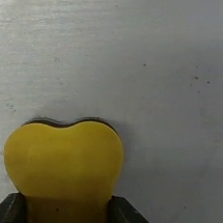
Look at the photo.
Seen from the camera, the spot at pixel column 183, row 158 lies at a depth of 15.3 cm.
Measured from the camera, the spot at pixel column 222, row 150 is 15.3 cm away.
A straight line from the small yellow eraser @ column 62, row 160 to the spot at pixel column 143, row 147 would be 3.5 cm long.
The depth of the small yellow eraser @ column 62, row 160 is 12.9 cm.
The spot at pixel column 99, row 11 is at a depth of 14.3 cm.
The estimated depth of the spot at pixel column 143, row 147 from the camera is 15.2 cm.
The depth of the spot at pixel column 50, row 218 is 13.1 cm.
